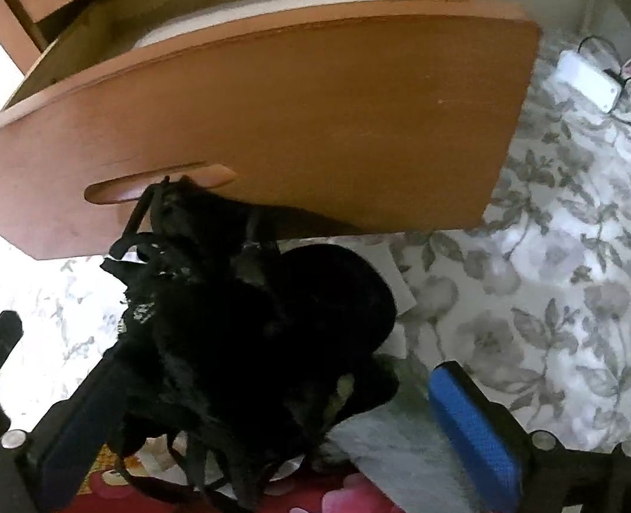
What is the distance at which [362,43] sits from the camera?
0.114 meters

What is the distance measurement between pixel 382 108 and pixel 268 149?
57 mm

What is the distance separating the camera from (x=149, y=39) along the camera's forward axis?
329 mm

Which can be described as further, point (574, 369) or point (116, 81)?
point (574, 369)

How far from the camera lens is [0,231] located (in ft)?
0.726

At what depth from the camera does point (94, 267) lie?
0.403 meters

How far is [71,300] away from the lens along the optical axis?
385 millimetres

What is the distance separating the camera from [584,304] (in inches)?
11.74

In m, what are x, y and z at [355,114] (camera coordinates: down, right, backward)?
(-0.060, 0.018, -0.146)

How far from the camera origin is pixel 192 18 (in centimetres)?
33.3

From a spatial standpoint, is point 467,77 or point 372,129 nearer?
point 467,77

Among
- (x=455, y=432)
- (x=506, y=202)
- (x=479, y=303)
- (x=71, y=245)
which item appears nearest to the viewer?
(x=455, y=432)

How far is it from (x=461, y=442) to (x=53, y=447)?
104 millimetres

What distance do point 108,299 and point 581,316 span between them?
0.528 meters

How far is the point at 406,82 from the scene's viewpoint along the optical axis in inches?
5.08

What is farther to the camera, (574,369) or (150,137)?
(574,369)

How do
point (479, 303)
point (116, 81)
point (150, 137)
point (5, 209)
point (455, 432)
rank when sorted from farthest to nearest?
point (479, 303)
point (5, 209)
point (150, 137)
point (116, 81)
point (455, 432)

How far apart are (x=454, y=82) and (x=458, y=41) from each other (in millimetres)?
20

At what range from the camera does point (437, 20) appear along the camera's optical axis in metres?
0.103

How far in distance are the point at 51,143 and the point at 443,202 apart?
0.727 feet

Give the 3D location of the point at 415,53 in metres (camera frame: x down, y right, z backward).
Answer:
(-0.075, 0.039, -0.117)

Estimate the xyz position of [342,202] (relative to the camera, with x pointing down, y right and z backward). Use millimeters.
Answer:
(-31, 15, -203)

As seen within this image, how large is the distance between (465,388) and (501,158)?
12.5 cm
